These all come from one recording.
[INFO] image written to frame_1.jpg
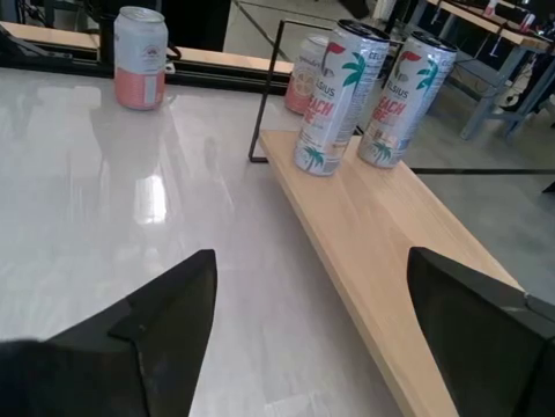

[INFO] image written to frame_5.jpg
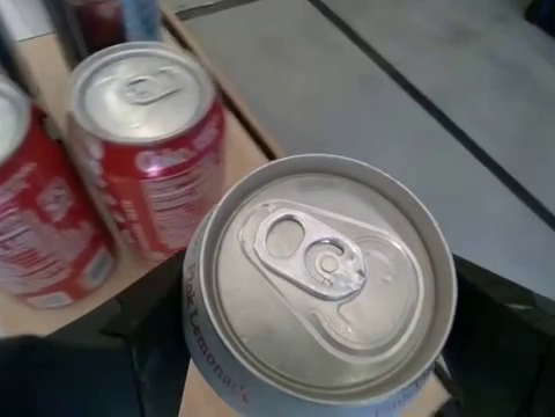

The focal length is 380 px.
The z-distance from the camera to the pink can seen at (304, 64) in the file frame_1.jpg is 60 cm.
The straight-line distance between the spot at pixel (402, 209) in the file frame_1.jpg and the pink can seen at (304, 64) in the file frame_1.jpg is 31 cm.
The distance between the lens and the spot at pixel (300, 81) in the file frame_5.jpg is 160 cm.
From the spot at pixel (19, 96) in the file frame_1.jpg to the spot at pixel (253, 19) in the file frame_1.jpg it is 407 cm.
